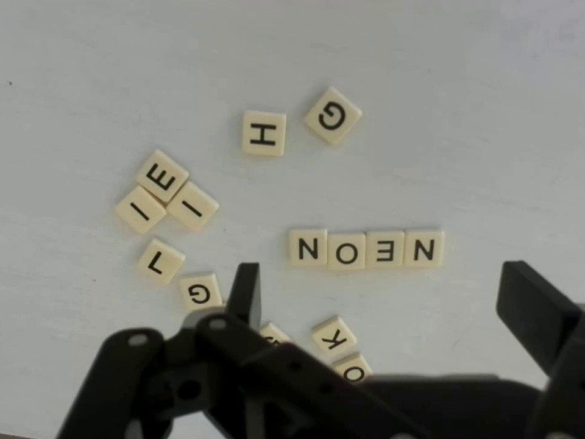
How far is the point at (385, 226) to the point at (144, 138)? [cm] 12.0
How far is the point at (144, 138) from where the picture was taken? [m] 0.202
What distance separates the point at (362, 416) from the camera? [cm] 7.5
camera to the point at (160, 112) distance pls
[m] 0.197
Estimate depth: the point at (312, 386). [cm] 8.5
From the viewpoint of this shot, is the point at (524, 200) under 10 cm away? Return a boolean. False
